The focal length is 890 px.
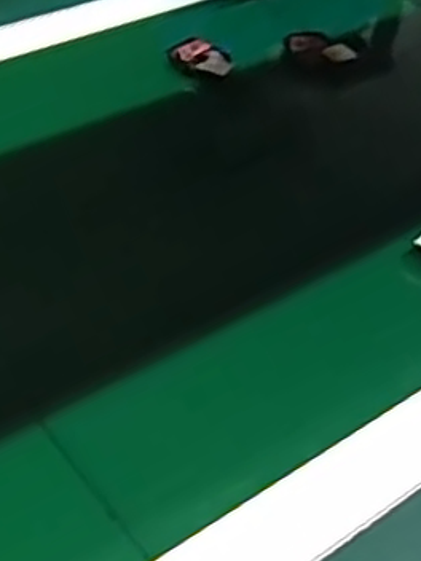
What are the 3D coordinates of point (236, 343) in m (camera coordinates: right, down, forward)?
(0.017, 0.042, 0.598)

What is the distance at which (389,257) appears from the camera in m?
0.580

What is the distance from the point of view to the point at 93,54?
2.323ft

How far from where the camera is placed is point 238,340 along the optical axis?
0.600 meters

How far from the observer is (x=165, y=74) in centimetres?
70.2

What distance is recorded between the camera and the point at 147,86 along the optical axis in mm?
701

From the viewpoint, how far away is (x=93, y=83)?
27.95 inches

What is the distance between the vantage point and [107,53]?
70.9 centimetres

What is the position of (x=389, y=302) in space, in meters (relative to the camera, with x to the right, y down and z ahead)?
(0.110, 0.014, 0.566)

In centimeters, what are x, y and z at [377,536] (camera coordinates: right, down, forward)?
(7.7, 11.9, 42.1)

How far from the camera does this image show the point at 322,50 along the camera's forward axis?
2.414 ft

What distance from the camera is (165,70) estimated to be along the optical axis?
70.3cm
